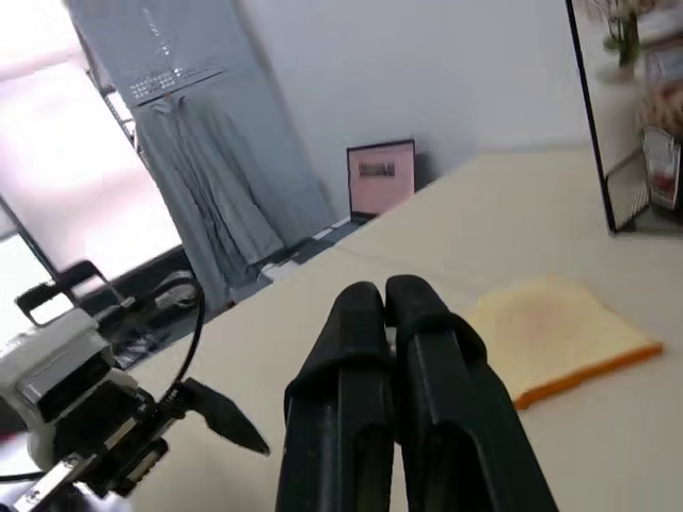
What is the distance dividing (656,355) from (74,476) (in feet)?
1.174

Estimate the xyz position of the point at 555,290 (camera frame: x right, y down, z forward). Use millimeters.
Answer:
(185, 28, 353)

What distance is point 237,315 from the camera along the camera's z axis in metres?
0.656

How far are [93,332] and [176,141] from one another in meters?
1.170

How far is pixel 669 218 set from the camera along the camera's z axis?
390mm

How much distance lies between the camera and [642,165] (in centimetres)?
40.5

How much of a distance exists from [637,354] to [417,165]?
0.793 metres

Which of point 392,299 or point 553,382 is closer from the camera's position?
point 392,299

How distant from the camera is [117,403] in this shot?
235 mm

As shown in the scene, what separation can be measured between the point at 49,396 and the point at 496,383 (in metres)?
0.214

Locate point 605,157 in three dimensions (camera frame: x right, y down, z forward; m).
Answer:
(0.258, -0.096, 0.398)

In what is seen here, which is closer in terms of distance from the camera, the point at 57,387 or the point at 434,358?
the point at 434,358

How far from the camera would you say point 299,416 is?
6.2cm

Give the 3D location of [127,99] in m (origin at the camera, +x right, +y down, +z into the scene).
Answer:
(-0.604, -0.458, 1.211)

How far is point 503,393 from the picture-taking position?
6.3 centimetres

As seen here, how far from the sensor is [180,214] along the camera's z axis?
4.211 feet

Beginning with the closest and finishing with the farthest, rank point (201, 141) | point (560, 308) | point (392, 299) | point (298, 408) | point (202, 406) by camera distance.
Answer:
point (298, 408) < point (392, 299) < point (202, 406) < point (560, 308) < point (201, 141)

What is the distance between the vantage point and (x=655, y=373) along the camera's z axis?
0.268 metres

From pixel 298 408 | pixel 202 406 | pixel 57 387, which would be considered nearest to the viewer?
pixel 298 408

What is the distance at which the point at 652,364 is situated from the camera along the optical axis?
0.902 ft

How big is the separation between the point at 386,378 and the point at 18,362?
0.209m

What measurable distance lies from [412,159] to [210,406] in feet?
2.666

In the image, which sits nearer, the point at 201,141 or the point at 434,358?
the point at 434,358
